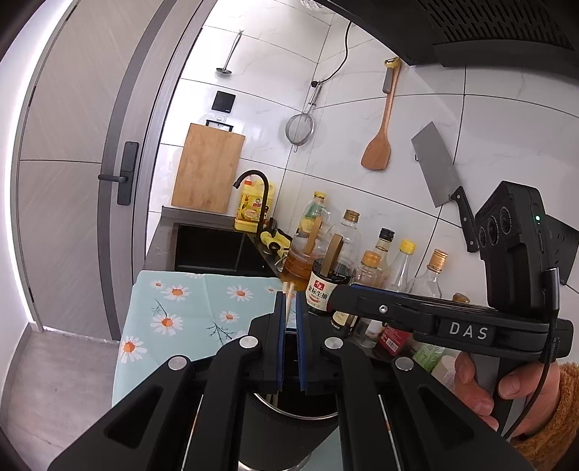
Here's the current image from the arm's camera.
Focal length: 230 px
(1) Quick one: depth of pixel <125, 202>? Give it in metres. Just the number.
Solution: 0.820
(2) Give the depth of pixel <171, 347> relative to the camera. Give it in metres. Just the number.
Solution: 0.306
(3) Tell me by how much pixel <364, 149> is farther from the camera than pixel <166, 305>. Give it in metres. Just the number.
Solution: 0.208
